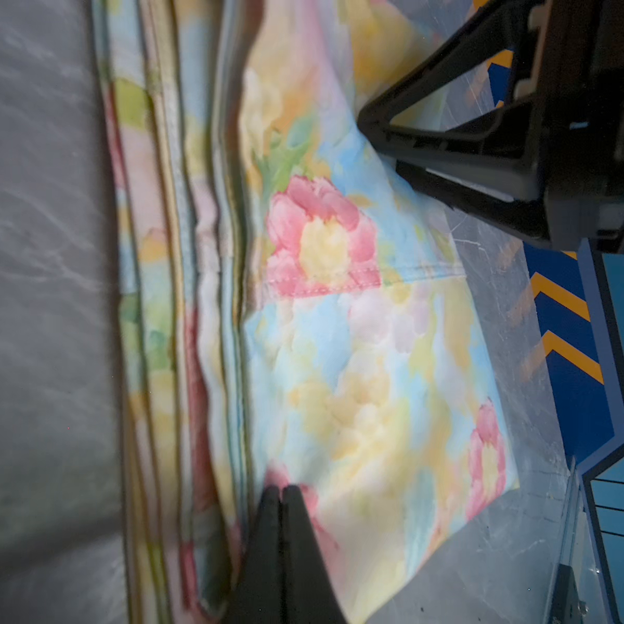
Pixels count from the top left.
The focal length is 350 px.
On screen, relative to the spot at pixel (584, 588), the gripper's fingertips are higher.
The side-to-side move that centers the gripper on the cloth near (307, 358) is 0.9cm right.
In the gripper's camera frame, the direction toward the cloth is up.
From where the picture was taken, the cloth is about 11.0cm away.
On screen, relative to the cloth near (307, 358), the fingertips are lower.
